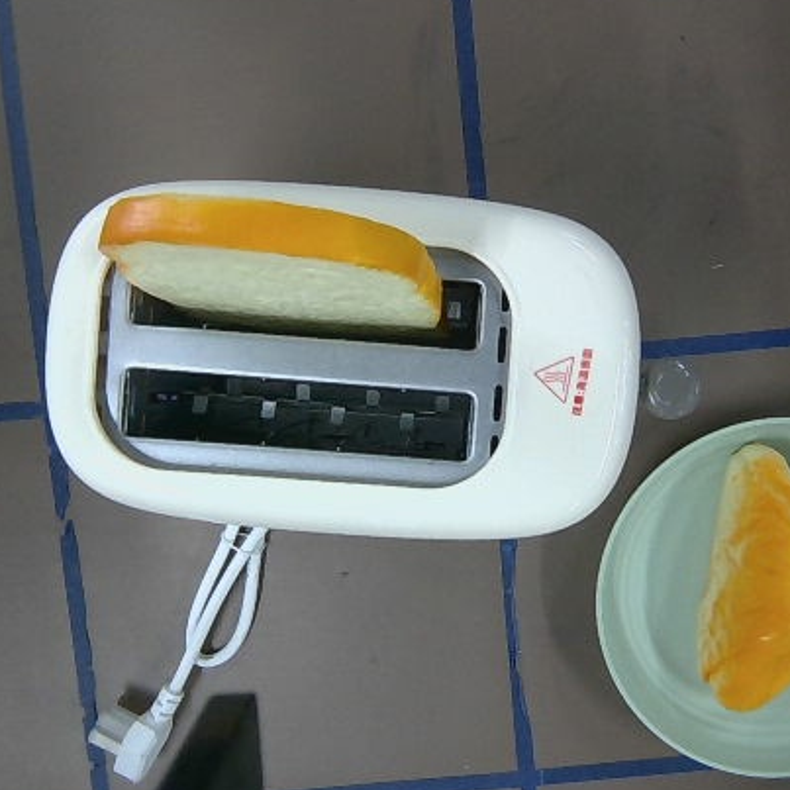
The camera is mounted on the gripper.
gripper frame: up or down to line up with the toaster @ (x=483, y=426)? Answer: Up.
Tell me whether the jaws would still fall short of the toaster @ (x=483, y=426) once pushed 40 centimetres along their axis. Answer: No.
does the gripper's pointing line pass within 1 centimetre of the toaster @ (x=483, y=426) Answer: No.
